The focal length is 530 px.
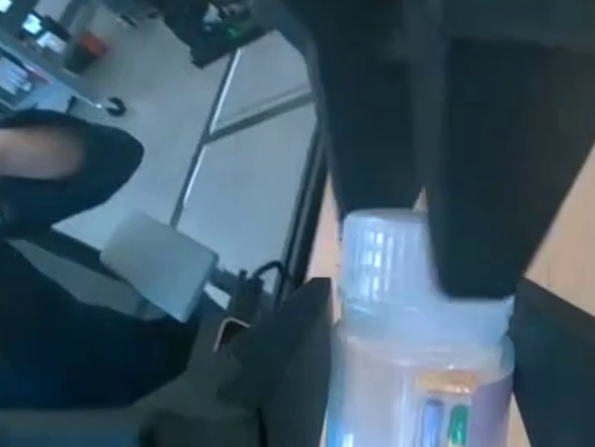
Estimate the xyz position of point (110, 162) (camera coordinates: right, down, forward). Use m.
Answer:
(-0.176, -0.059, 0.537)

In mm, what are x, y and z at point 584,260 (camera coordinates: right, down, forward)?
(154, 20, 267)

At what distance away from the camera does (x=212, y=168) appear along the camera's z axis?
2.548m

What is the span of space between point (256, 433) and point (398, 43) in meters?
0.100

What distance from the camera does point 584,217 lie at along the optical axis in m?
0.279

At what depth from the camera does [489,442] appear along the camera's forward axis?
0.300ft

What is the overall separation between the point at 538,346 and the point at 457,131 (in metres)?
0.040

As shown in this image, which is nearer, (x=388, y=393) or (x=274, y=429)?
(x=274, y=429)

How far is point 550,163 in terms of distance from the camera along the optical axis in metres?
0.072

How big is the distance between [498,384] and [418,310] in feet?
0.064

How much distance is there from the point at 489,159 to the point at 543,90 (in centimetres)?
1.2

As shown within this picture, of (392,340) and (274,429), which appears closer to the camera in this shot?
(274,429)

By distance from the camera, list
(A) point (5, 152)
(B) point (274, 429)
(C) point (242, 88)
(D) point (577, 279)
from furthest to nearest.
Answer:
(C) point (242, 88) > (A) point (5, 152) > (D) point (577, 279) > (B) point (274, 429)

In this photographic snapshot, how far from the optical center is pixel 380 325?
0.312 ft

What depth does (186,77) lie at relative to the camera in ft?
10.848

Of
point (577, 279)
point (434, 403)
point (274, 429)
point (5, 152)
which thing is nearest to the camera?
point (274, 429)

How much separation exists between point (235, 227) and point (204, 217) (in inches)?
9.94

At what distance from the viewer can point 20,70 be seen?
3604 mm

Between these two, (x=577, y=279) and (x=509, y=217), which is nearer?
(x=509, y=217)

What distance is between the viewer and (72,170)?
1.714ft

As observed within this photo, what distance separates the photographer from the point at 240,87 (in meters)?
2.802

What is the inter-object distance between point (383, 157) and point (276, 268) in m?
0.313

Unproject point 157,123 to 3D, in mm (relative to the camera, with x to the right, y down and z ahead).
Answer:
(-802, -586, 3241)
